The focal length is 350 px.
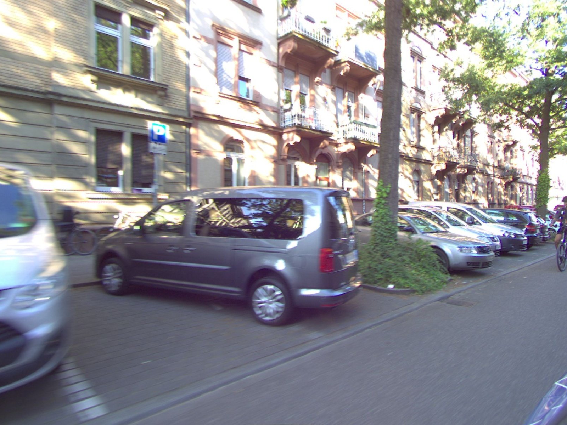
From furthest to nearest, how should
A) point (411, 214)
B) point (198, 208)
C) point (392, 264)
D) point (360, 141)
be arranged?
point (360, 141), point (411, 214), point (392, 264), point (198, 208)

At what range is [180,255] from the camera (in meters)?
5.29

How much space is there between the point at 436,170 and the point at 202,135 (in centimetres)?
1835

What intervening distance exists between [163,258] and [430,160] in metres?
22.4

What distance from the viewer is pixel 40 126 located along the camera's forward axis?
9.24 m

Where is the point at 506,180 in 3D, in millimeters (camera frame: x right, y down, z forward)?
(22602, -3162, 35683)

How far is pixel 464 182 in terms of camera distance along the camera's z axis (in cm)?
2867

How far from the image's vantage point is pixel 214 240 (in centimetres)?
503

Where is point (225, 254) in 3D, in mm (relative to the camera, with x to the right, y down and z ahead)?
(-812, 564, 4948)

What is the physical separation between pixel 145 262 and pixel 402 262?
15.8 ft

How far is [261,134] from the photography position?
14186 mm

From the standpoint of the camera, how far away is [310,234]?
445 cm

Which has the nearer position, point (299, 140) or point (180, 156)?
point (180, 156)

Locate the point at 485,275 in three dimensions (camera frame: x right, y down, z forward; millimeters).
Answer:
(4723, 1422, 8252)

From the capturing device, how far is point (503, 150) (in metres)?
35.5

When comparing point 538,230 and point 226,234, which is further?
point 538,230

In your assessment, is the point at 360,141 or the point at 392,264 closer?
the point at 392,264

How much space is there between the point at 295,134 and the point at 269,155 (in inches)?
52.2

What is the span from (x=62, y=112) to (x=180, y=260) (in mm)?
6924

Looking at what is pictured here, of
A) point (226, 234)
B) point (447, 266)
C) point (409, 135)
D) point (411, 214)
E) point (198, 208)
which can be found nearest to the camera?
point (226, 234)

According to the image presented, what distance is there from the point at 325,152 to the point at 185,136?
747 cm

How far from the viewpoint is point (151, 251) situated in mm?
5561

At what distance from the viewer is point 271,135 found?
14.5 m
